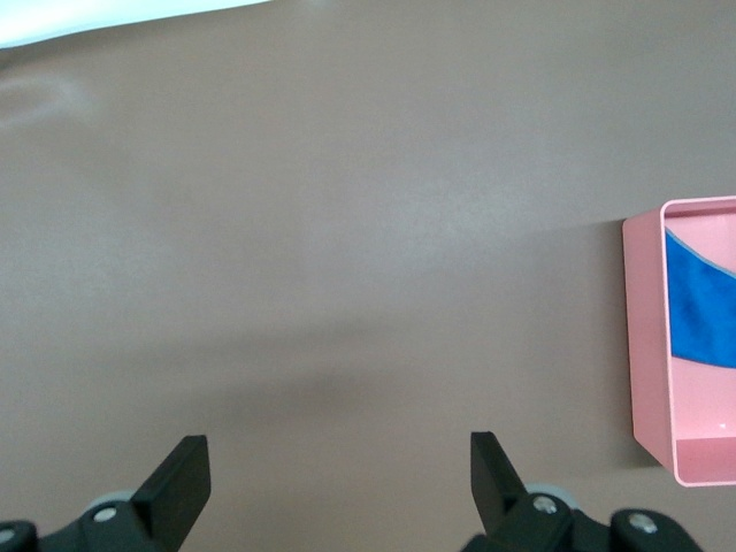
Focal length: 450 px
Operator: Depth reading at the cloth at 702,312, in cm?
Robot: 57 cm
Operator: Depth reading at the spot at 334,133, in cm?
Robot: 60 cm
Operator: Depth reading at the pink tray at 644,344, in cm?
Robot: 55 cm
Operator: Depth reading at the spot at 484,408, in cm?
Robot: 61 cm
